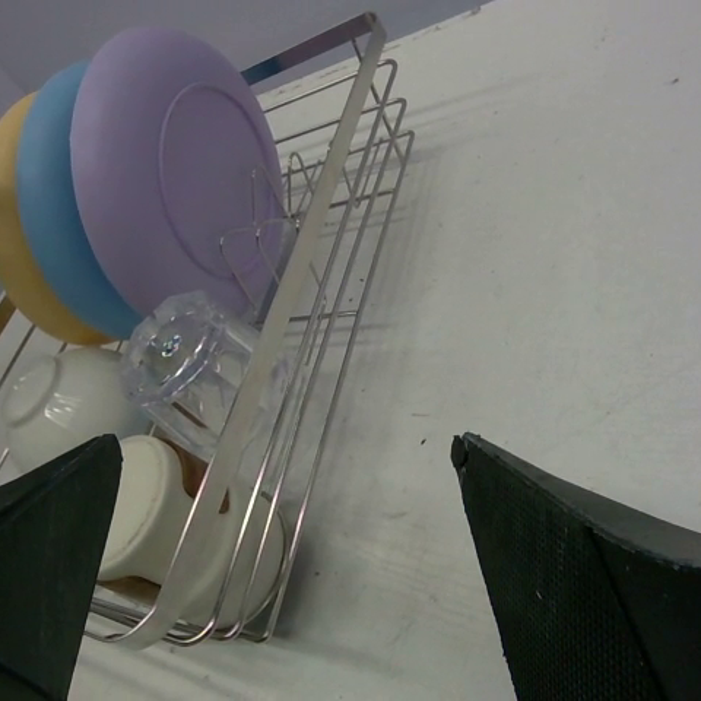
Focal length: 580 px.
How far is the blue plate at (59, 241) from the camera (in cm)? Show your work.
Real size ≈ 14.9 cm
Edge pixels: (42, 87), (93, 326)
Size in the image = √((93 - 42)² + (326 - 87)²) = 244 px
Distance from the camera = focal length × real size / size in the image = 580 × 14.9 / 244 = 35.4 cm
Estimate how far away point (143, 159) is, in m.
0.315
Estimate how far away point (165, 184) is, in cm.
32.7
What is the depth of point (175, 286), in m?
0.344
